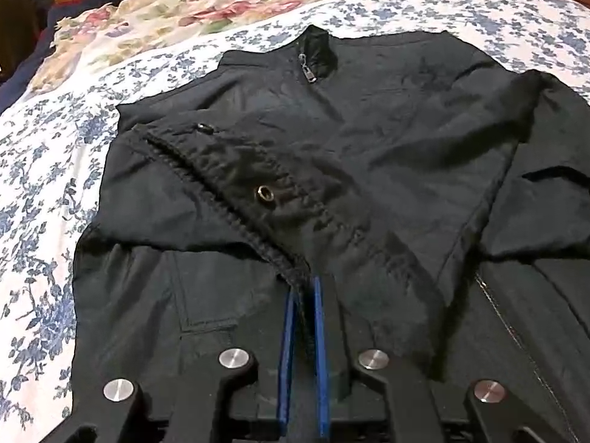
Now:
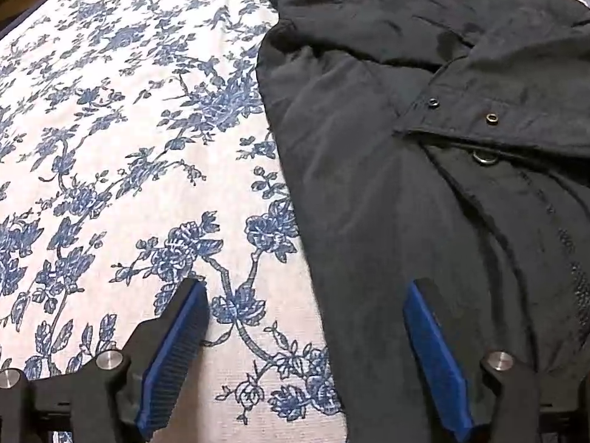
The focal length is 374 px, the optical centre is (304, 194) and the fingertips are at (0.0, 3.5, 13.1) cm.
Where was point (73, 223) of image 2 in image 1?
out of view
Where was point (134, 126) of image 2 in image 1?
out of view
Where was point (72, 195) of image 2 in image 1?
out of view
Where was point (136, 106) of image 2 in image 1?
[1, 324]
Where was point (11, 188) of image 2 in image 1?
out of view
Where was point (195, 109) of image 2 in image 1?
[35, 333]
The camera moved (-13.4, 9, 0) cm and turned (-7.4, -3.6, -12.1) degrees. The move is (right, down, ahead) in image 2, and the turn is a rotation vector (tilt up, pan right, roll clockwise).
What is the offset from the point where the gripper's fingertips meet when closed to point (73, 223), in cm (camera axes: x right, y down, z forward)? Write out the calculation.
In image 1: out of view, so can't triangulate
Estimated depth ~ 15.6 cm
Right of the camera ~ -11.2 cm
Down from the camera ~ 1.4 cm
Offset = (right, down, depth) - fingertips = (-11.2, 1.4, 15.6) - (0.0, 3.5, 13.1) = (-11.2, -2.1, 2.5) cm
Between the fingers? no
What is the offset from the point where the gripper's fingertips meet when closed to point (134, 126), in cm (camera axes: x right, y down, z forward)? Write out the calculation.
In image 1: out of view, so can't triangulate
Estimated depth ~ 22.2 cm
Right of the camera ~ -11.0 cm
Down from the camera ~ -4.4 cm
Offset = (right, down, depth) - fingertips = (-11.0, -4.4, 22.2) - (0.0, 3.5, 13.1) = (-11.0, -7.9, 9.1) cm
Between the fingers? no
